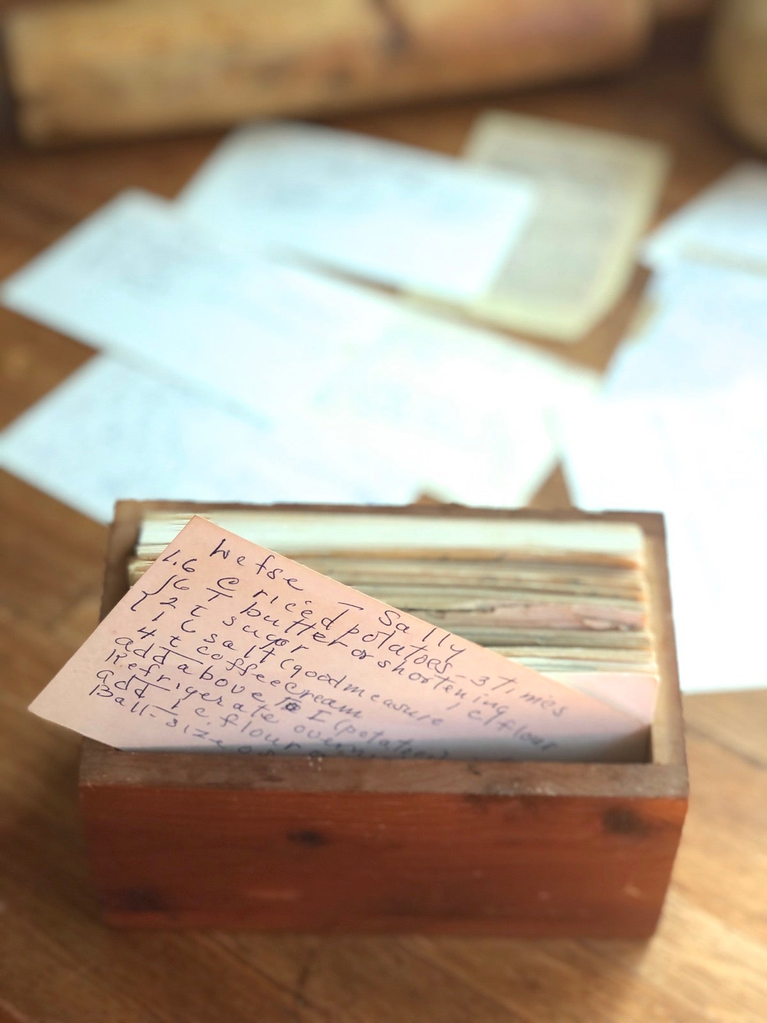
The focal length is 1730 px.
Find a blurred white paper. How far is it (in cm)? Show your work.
Position in the image: (361, 206)
Endpoints: (195, 175), (518, 233)
Size in pixels = √((518 - 195)² + (233 - 175)²) = 328 px
True size ≈ 11.6 cm
Depth = focal length × true size / size in pixels = 1730 × 11.6 / 328 = 61.2 cm
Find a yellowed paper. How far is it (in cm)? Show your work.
Position in the image: (307, 670)
Endpoints: (87, 639), (644, 726)
Size in pixels = √((644 - 87)² + (726 - 639)²) = 564 px
True size ≈ 12.2 cm
Depth = focal length × true size / size in pixels = 1730 × 12.2 / 564 = 37.4 cm
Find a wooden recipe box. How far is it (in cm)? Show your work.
Position in the image: (391, 821)
Endpoints: (84, 825), (685, 808)
Size in pixels = √((685 - 84)² + (825 - 808)²) = 601 px
True size ≈ 13.6 cm
Depth = focal length × true size / size in pixels = 1730 × 13.6 / 601 = 39.1 cm
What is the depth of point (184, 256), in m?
0.594
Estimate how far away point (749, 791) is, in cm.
44.9
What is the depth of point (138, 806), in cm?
38.4
